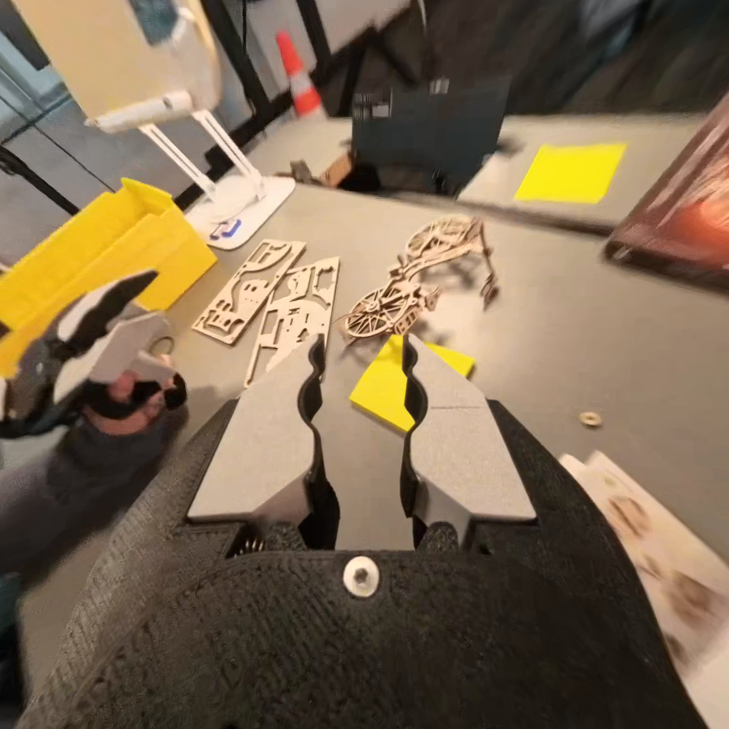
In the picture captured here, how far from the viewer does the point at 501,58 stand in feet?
6.439

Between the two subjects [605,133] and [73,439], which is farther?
[605,133]

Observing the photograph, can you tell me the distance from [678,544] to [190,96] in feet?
1.857

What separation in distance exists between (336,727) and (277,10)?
11.693 ft

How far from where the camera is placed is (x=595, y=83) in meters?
1.511

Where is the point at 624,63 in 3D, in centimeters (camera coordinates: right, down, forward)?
(128.8, -149.1, 151.4)

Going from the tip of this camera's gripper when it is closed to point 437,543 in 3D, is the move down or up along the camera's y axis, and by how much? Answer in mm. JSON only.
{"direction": "down", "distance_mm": 47}

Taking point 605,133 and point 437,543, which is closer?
point 437,543

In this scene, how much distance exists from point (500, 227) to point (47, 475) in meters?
0.494

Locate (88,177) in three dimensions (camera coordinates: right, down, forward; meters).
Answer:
(-1.848, -1.248, 2.046)

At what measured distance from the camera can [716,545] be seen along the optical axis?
0.513 feet

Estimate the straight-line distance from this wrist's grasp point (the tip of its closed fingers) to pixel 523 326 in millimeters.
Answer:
165

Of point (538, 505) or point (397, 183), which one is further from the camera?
point (397, 183)

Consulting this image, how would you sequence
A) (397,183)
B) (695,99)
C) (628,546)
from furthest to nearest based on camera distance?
1. (695,99)
2. (397,183)
3. (628,546)

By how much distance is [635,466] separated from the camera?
7.19 inches

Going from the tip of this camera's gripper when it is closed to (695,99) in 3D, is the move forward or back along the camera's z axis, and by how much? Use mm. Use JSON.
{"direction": "forward", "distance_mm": 1092}

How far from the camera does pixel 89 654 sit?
0.045 m

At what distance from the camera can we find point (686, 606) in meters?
0.141

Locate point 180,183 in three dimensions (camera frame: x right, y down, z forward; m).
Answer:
(-1.461, -1.434, 2.429)

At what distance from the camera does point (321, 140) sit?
1.853ft

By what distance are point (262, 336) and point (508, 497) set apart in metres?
0.322

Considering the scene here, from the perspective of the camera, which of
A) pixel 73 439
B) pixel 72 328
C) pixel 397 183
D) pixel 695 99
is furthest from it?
pixel 695 99

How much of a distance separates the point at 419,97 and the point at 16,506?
638mm

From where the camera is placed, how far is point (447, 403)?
9.2 cm

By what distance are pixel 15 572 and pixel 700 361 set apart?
0.613m

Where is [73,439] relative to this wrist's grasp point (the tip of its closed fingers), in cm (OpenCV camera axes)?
(-26.2, 8.1, 12.3)

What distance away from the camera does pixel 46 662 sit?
0.818ft
